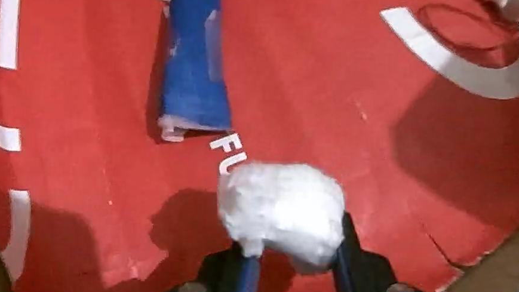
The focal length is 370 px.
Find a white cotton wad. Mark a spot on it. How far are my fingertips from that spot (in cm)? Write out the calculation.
Where the fingertips would meet: pixel (292, 226), depth: about 13.1 cm
White cotton wad: pixel (288, 209), depth: about 9.4 cm
Forward = object depth - fingertip depth = 9.4 - 13.1 = -3.7 cm
Right of the fingertips: about -0.1 cm
Down from the fingertips: about -1.5 cm
Straight-line distance = sqrt(forward^2 + right^2 + down^2) = sqrt((-3.7)^2 + (-0.1)^2 + (-1.5)^2) = 4.0 cm
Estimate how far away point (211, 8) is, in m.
0.163
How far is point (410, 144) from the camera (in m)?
0.163
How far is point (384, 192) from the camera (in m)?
0.152
